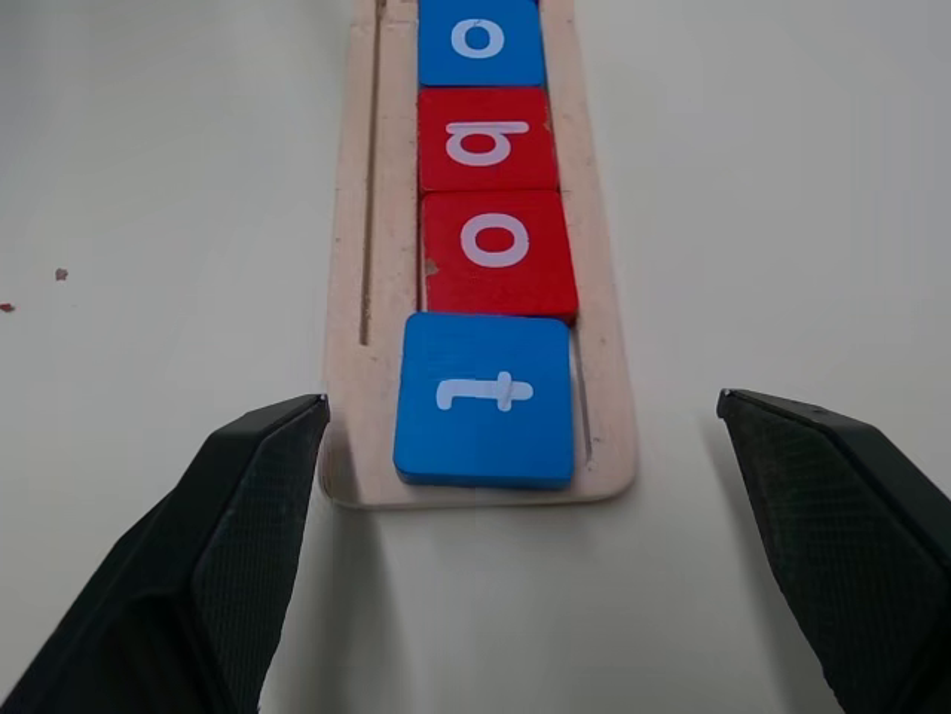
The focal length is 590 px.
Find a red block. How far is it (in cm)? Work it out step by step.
Position in the image: (486, 140)
Edges: (420, 140), (552, 138)
Size in pixels = sqrt((552 - 420)**2 + (140 - 138)**2) = 132 px
Real size ~ 3.3 cm
Distance = focal length * real size / size in pixels = 590 * 3.3 / 132 = 14.8 cm
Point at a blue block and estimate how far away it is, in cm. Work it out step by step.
Position in the image: (483, 415)
Edges: (399, 397), (571, 403)
Size in pixels = sqrt((571 - 399)**2 + (403 - 397)**2) = 172 px
Real size ~ 3.2 cm
Distance = focal length * real size / size in pixels = 590 * 3.2 / 172 = 11.0 cm
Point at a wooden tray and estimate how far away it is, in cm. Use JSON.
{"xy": [375, 268], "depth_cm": 14.0}
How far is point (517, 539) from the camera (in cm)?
11.8
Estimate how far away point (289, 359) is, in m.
0.131
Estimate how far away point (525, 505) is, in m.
0.119
